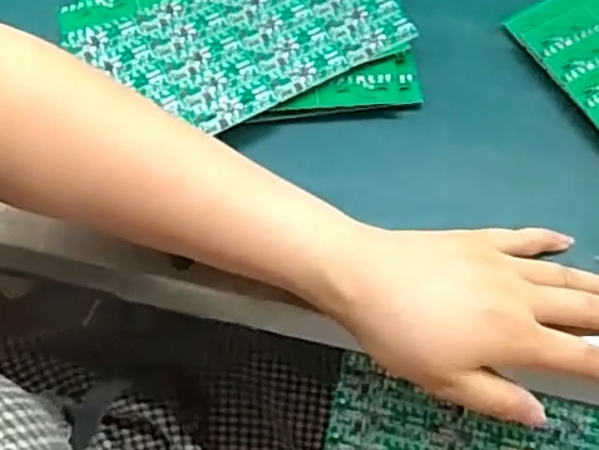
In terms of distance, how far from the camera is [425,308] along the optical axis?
1.131ft

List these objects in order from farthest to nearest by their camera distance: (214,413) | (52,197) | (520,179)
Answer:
(214,413), (520,179), (52,197)

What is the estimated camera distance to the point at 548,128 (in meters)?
0.43

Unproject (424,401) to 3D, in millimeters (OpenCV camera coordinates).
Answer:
(63, 88, 383)

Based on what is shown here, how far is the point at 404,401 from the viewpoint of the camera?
38.5cm

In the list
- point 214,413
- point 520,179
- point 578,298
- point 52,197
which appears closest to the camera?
point 52,197

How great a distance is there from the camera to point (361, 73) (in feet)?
1.43

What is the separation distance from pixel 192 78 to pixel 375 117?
0.362ft

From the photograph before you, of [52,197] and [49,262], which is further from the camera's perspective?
[49,262]

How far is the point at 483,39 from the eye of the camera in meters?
0.45

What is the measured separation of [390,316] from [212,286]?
0.326ft

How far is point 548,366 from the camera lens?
0.36 m

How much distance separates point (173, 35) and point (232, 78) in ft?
0.15

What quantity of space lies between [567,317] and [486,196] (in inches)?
3.44

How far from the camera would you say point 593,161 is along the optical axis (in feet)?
1.39

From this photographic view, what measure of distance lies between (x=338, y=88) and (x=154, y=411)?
0.23 metres

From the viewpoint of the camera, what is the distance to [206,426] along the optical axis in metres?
0.50

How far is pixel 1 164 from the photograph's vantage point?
0.32 metres

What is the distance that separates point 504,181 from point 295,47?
0.14 metres

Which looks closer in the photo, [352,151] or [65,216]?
[65,216]

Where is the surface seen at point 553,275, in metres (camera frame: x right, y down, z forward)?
(0.128, 0.025, 0.375)

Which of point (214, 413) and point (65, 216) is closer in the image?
point (65, 216)

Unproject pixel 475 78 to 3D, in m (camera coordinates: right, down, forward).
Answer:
(0.107, -0.089, 0.445)
